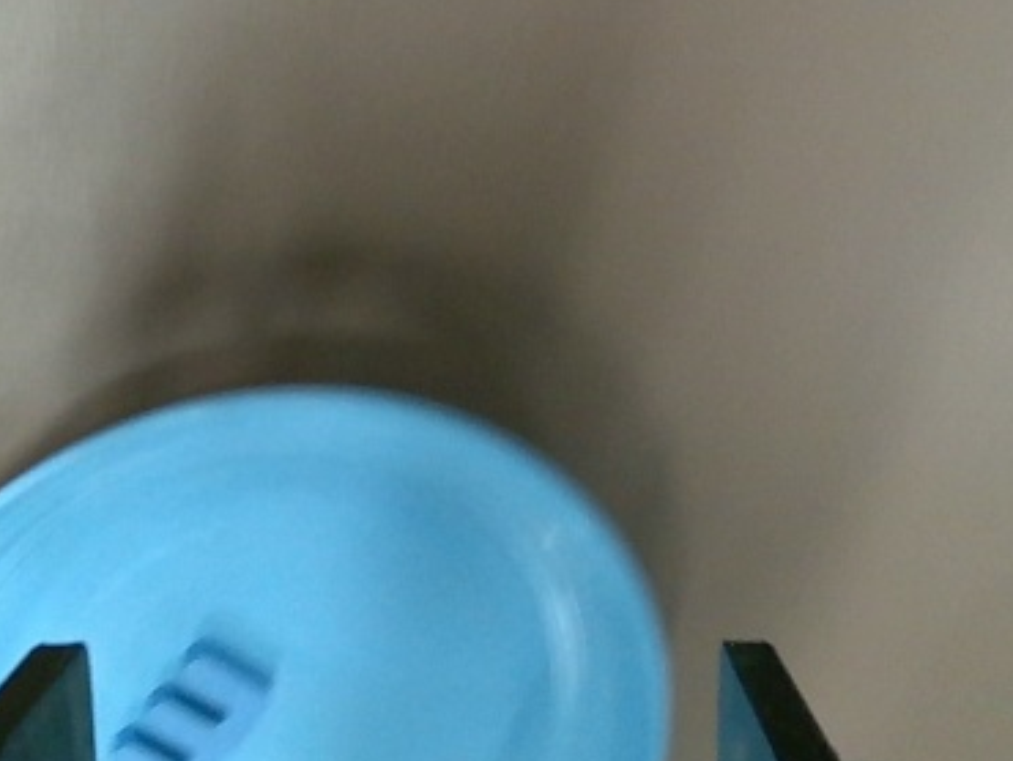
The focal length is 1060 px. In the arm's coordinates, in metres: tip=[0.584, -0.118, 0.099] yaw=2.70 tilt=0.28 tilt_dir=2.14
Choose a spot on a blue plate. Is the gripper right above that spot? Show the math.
Blue plate: at (414, 499)
Where the gripper would land: (342, 446)
Offset right in the picture ≈ 0.017 m
Offset up in the picture ≈ -0.018 m
Picture right, in the arm's axes = (cos(yaw), sin(yaw)) = (cos(2.70), sin(2.70)) = (-0.904, 0.427)
Picture up, in the arm's axes = (-sin(yaw), cos(yaw)) = (-0.427, -0.904)
Move = offset right × picture right + offset up × picture up = 0.017 × (-0.904, 0.427) + (-0.018) × (-0.427, -0.904) = (-0.008, 0.024) m
New position = tip + move = (0.584, -0.118) + (-0.008, 0.024) = (0.576, -0.094) m
Length of the move = √((-0.008)² + 0.024²) = 0.025 m
Lined up (within 0.02 m)? 0.025 ≥ 0.02, so no
